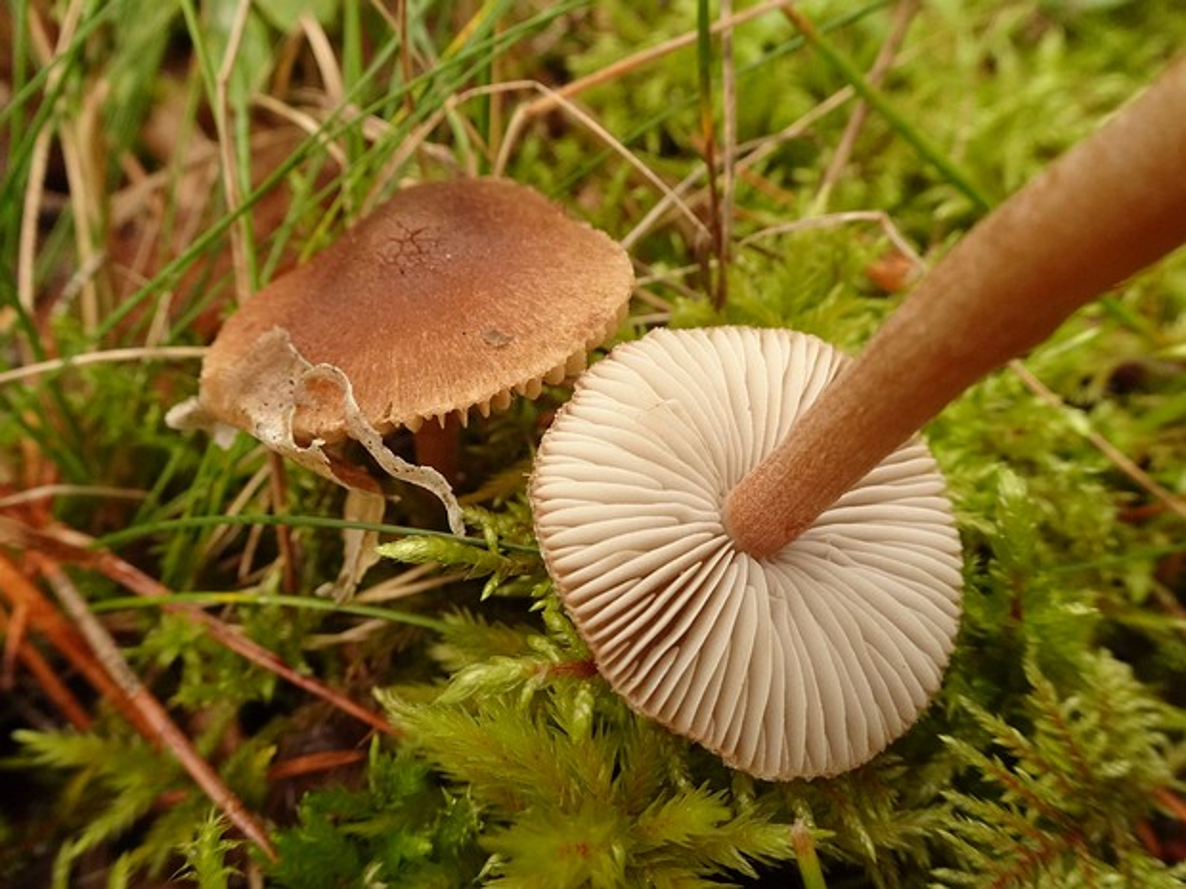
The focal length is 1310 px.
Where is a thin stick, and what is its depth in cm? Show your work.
Pixel: (155, 710)
Edges: (44, 561), (274, 859)
Span in pixels = √((274 - 44)² + (859 - 561)²) = 376 px
Actual span ≈ 2.9 cm
Distance = focal length × actual span / span in pixels = 1310 × 2.9 / 376 = 10.1 cm
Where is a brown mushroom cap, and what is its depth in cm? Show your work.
Pixel: (722, 603)
Edges: (588, 373), (894, 737)
Span in pixels = √((894 - 588)² + (737 - 373)²) = 476 px
Actual span ≈ 3.0 cm
Distance = focal length × actual span / span in pixels = 1310 × 3.0 / 476 = 8.3 cm
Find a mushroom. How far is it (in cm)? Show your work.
Pixel: (416, 329)
Edges: (178, 425), (618, 245)
Span in pixels = √((618 - 178)² + (425 - 245)²) = 475 px
Actual span ≈ 3.3 cm
Distance = focal length × actual span / span in pixels = 1310 × 3.3 / 475 = 9.1 cm
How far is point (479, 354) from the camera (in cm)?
8.8
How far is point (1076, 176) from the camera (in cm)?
6.3
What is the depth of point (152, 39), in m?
0.129
